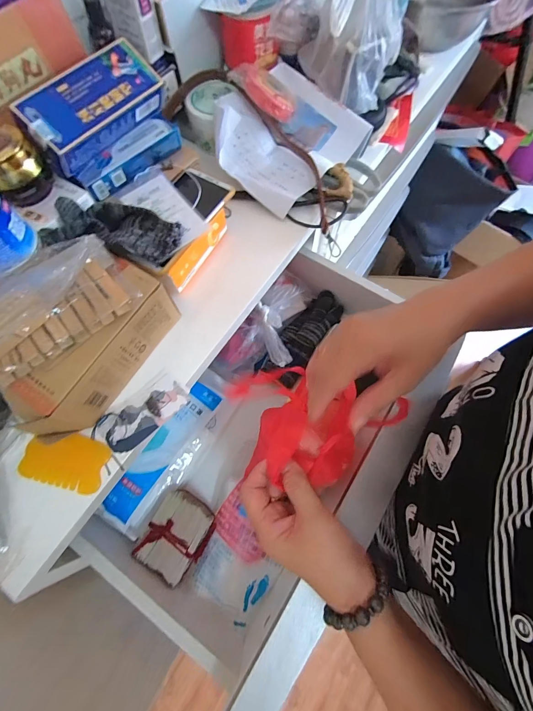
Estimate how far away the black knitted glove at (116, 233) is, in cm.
34.3
